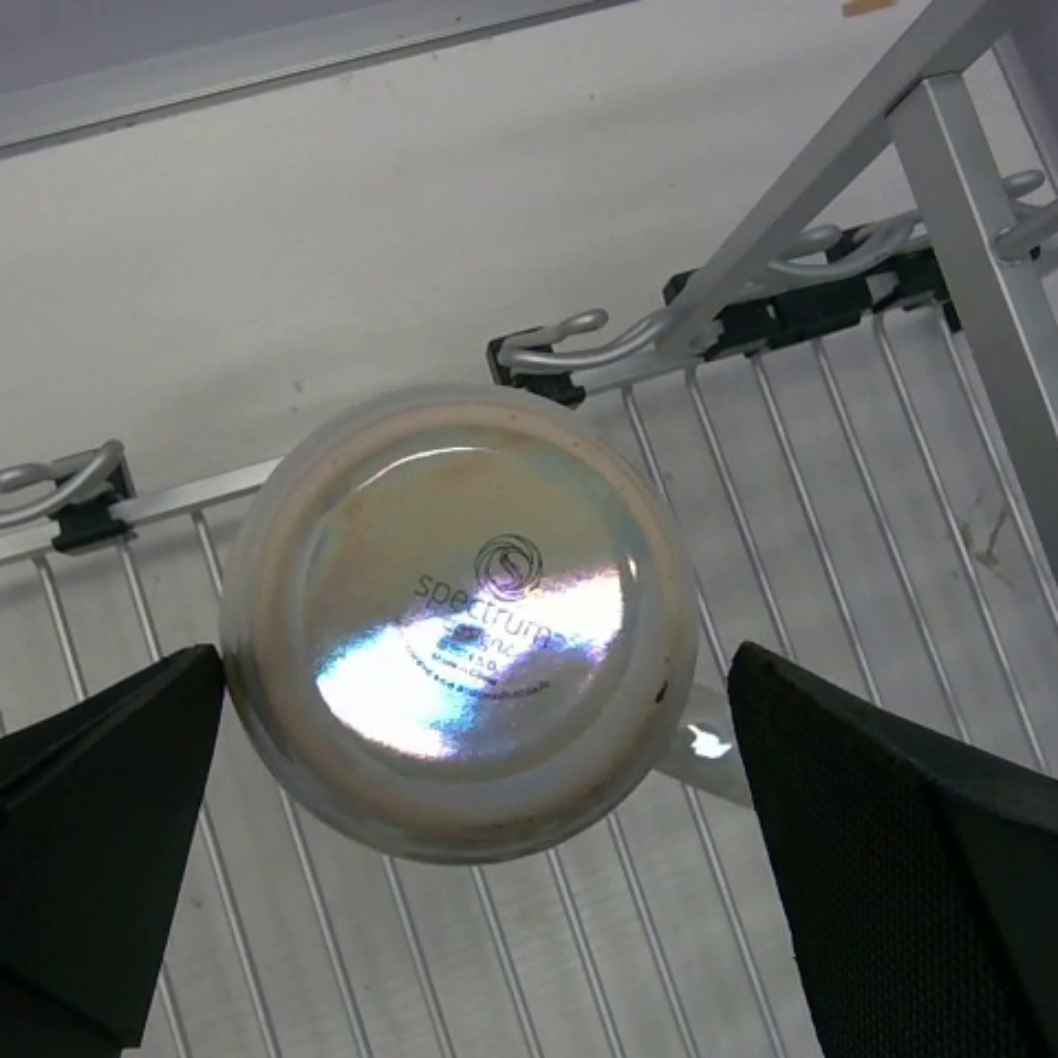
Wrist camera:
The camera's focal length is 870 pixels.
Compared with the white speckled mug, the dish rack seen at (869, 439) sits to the right in the photo.
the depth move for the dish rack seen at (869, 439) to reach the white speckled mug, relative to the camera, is closer
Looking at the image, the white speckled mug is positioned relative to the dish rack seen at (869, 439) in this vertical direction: down.
